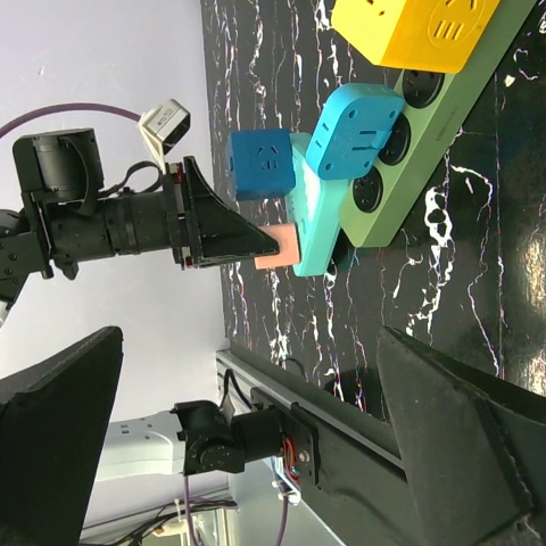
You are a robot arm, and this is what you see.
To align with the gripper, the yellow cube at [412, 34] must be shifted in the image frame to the left.
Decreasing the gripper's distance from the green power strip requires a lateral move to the right.
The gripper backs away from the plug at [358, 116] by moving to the left.
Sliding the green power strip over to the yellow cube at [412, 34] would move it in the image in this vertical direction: up.
